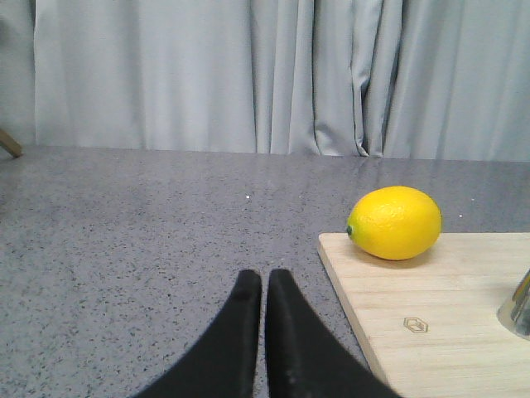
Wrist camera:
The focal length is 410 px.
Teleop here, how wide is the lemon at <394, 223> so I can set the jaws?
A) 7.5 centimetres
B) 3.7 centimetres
A) 7.5 centimetres
